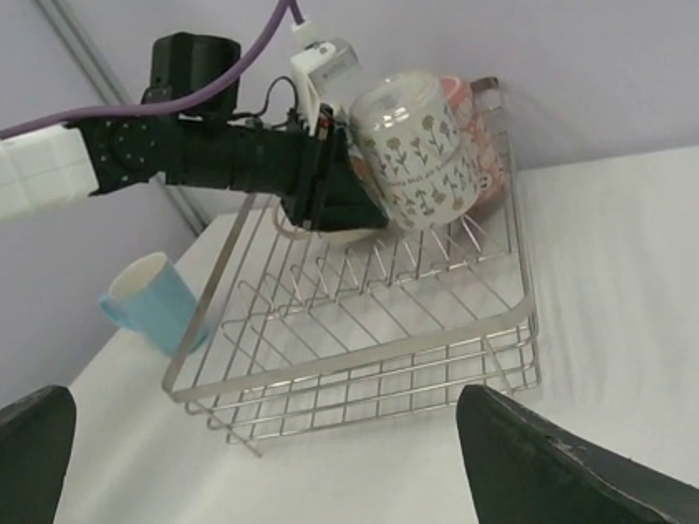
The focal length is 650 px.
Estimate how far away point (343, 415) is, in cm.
57.5
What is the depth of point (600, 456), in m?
0.10
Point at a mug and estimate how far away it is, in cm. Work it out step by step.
Position in the image: (414, 146)
Edge pixels: (385, 79), (450, 219)
Size in the image = sqrt((450 - 385)^2 + (219 - 79)^2) = 154 px
Real size: about 13.4 cm
Distance from the camera = focal length * real size / size in the image = 650 * 13.4 / 154 = 56.6 cm
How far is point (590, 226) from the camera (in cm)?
60.9
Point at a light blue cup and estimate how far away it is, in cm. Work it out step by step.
Position in the image: (149, 299)
Edge pixels: (135, 331), (173, 267)
Size in the image = sqrt((173 - 135)^2 + (331 - 267)^2) = 74 px
Real size: about 9.0 cm
Distance from the camera = focal length * real size / size in the image = 650 * 9.0 / 74 = 79.1 cm
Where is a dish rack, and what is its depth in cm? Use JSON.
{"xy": [333, 335], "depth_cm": 67.5}
